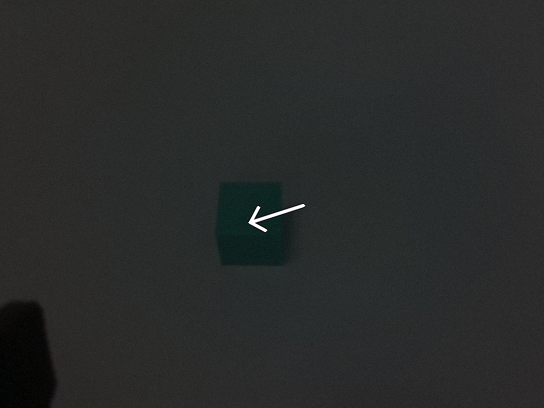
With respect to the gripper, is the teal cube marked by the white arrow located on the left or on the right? left
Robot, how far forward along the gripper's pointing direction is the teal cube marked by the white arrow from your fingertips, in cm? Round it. 24
